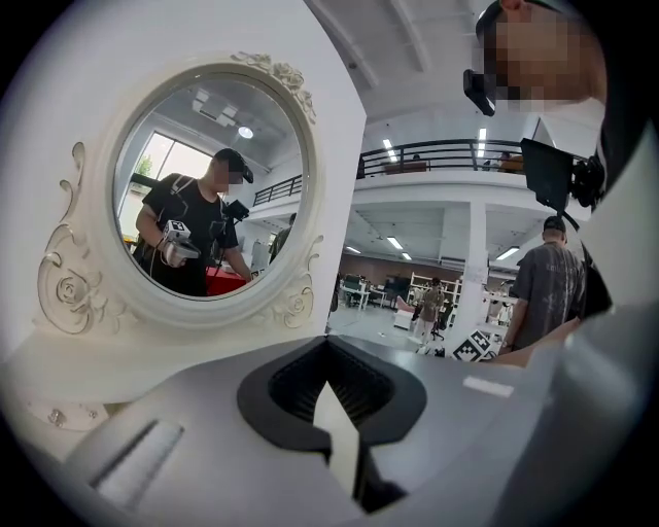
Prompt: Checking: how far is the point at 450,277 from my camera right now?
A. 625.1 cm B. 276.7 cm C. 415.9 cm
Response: C.

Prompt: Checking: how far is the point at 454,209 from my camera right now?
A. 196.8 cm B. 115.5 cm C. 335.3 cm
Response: A.

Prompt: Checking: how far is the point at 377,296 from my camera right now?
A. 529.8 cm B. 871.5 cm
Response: A.

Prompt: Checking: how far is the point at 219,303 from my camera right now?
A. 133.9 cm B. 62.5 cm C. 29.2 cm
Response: C.

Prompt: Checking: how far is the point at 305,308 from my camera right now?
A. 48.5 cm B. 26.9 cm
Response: A.

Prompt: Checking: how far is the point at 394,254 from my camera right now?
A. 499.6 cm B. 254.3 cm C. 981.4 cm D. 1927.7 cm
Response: A.

